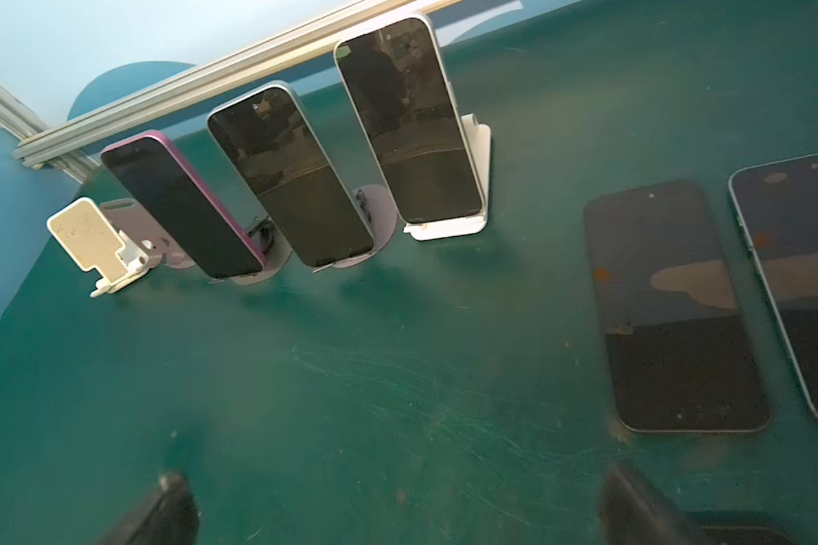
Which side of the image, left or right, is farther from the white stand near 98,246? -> Right
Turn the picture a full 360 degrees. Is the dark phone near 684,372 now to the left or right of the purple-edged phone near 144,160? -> Right
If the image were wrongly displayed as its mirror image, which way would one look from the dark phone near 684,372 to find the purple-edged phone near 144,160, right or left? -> Right
